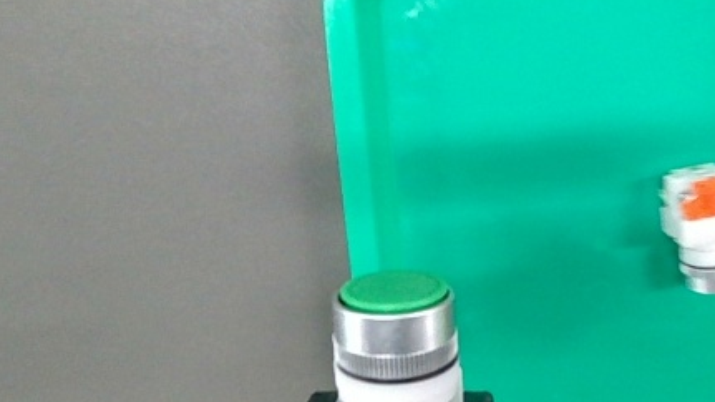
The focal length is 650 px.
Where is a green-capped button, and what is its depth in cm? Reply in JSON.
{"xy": [389, 291], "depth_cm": 15.0}
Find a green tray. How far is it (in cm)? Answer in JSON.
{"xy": [531, 62], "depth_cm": 32.2}
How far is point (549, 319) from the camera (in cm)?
36.1
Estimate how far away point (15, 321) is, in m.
0.347
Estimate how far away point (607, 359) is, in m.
0.370
